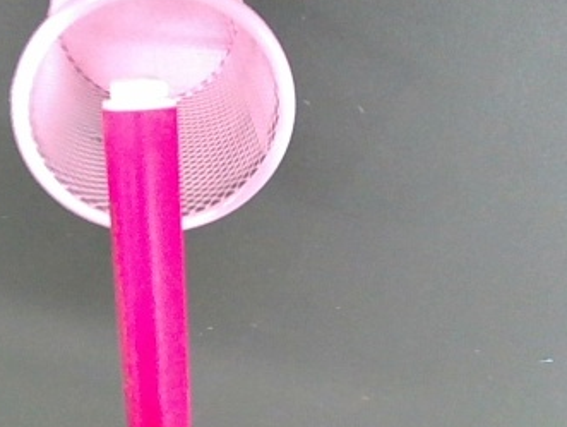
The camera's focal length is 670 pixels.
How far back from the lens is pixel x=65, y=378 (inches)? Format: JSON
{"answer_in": 15.8}
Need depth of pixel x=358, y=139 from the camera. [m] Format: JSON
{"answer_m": 0.339}
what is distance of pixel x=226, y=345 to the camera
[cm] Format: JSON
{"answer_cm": 41.0}
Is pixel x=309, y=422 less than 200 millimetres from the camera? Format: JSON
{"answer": false}
